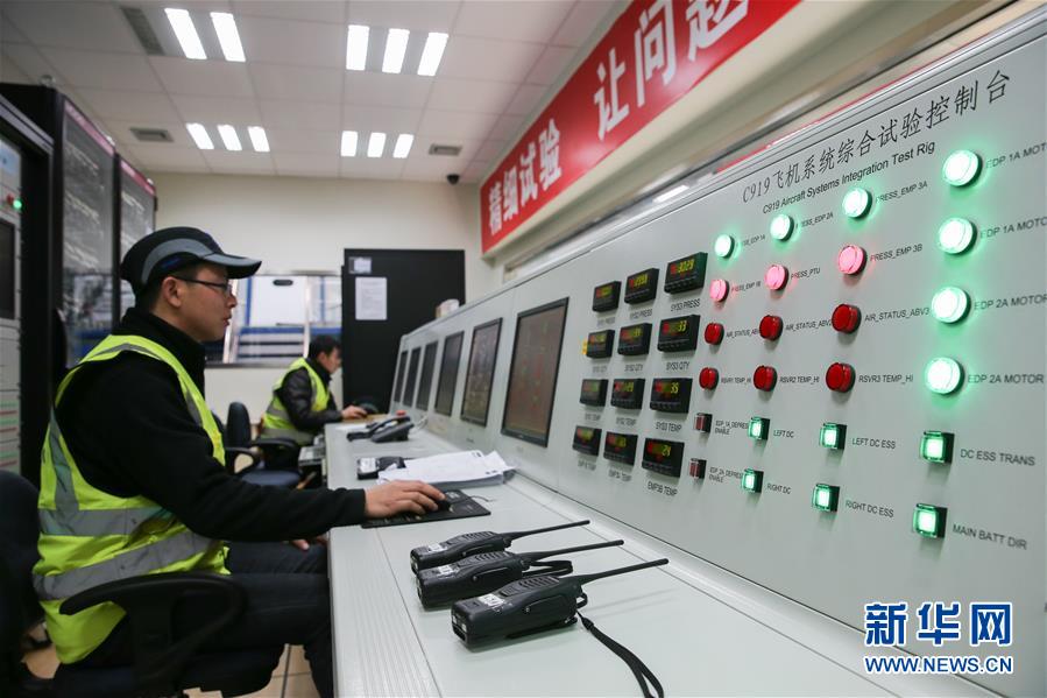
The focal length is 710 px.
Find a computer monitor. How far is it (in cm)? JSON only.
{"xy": [535, 372], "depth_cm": 150.3}
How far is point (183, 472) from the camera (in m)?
1.157
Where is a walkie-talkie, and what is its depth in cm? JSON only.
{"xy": [528, 605], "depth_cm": 76.0}
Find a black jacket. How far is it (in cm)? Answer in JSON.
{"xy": [177, 451], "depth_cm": 116.1}
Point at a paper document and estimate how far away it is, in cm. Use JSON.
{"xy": [453, 470], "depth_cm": 148.5}
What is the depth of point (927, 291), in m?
0.711
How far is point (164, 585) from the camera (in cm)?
117.0
